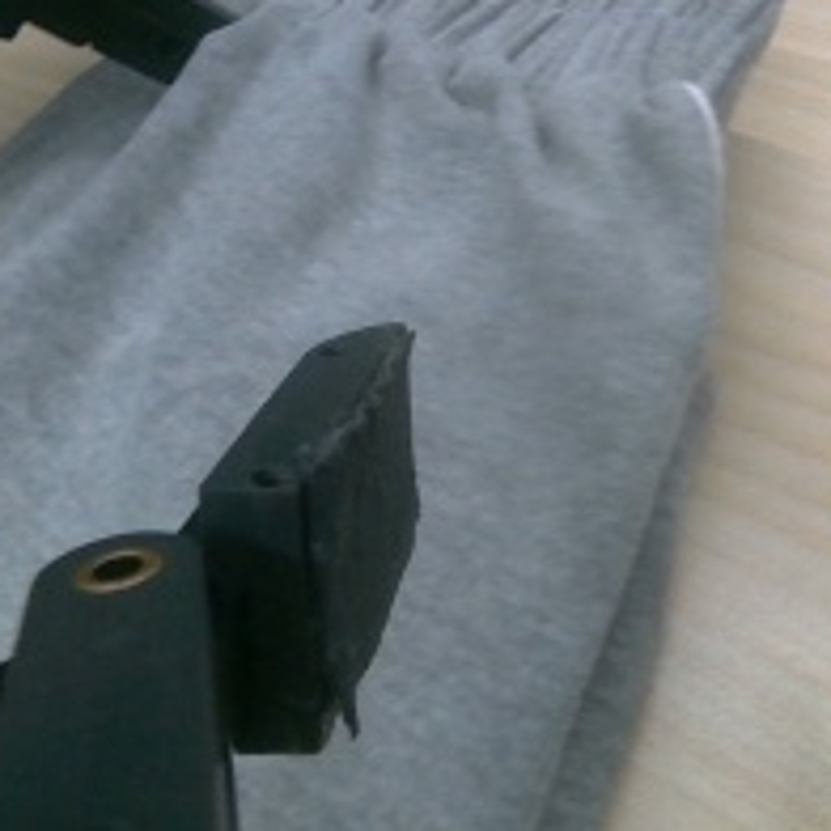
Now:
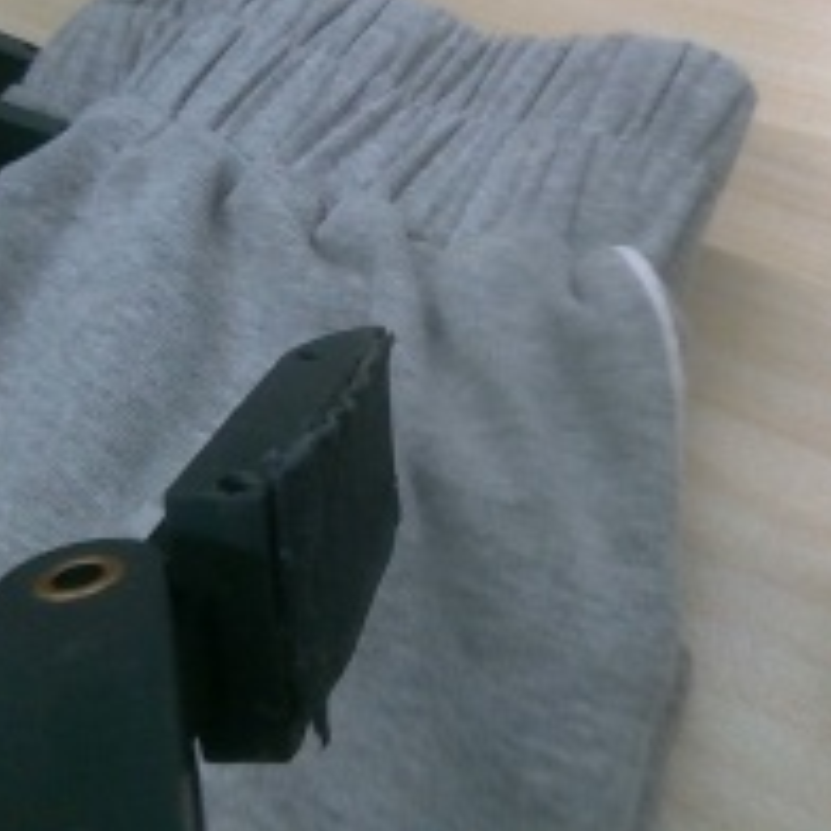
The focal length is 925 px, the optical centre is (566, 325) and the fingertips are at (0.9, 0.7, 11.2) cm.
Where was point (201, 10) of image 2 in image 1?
out of view
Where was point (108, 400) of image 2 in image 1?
[294, 184]
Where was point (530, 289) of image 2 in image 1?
[614, 109]
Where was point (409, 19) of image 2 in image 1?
out of view
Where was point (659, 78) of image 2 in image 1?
out of view
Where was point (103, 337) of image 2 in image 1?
[291, 141]
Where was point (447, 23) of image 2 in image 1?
out of view
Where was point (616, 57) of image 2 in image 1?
out of view
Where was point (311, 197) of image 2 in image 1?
[446, 58]
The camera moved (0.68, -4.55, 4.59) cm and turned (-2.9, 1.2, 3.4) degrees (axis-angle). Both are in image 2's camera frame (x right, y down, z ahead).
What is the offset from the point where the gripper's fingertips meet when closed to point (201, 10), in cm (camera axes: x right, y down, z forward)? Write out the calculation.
Same point in image 1: out of view, so can't triangulate
Depth ≈ 18.7 cm
Right of the camera = (x - centre x) * depth / focal length = (201 - 566) * 18.7 / 925 = -7.4 cm
Down from the camera = (y - centre y) * depth / focal length = (10 - 325) * 18.7 / 925 = -6.4 cm
Offset = (right, down, depth) - fingertips = (-7.4, -6.4, 18.7) - (0.9, 0.7, 11.2) = (-8.3, -7.1, 7.5) cm
Between the fingers? no
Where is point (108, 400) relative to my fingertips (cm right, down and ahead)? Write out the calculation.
Same point in image 1: (294, 184)
Lens distortion: small
Without the rotation = (294, 184) rotated by (2.9, -1.2, -3.4) degrees = (261, 152)
Parallax in y = 152 - 400 = -248 px
Pixels from centre = 152 - 325 = -173 px
Depth = (focal length * move down - pixels from centre * move ahead) / parallax = (925 * (-4.55) - (-173) * 4.59) / (-248) = (-4208.75 - (-794.07)) / (-248) = -3414.68 / (-248) = 13.8 cm
Right of the camera = (x - centre x) * depth / focal length = (108 - 566) * 13.8 / 925 = -6.8 cm
Down from the camera = (y - centre y) * depth / focal length = (400 - 325) * 13.8 / 925 = 1.1 cm
Offset = (right, down, depth) - fingertips = (-6.8, 1.1, 13.8) - (0.9, 0.7, 11.2) = (-7.7, 0.4, 2.6) cm
Between the fingers? no
